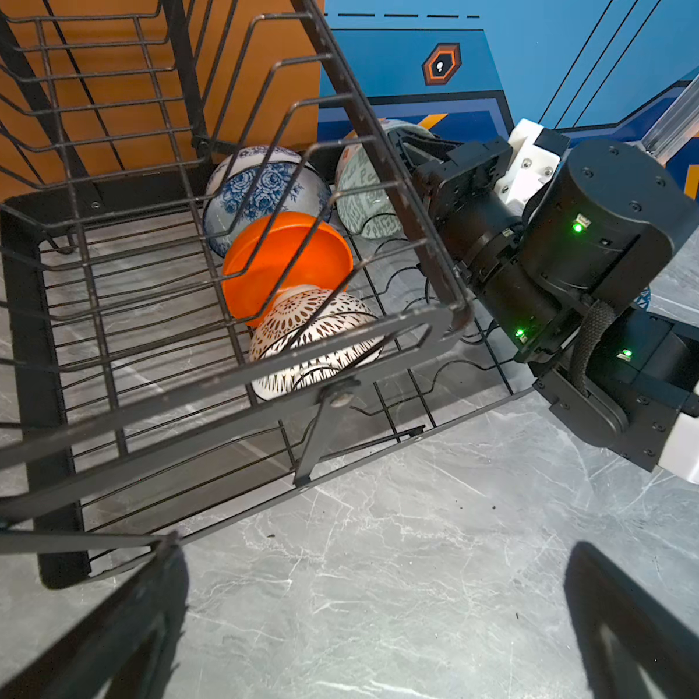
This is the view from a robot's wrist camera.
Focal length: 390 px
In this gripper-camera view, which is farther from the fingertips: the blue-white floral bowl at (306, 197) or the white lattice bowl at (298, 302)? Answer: the blue-white floral bowl
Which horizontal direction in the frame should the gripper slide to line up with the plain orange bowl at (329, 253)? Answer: left
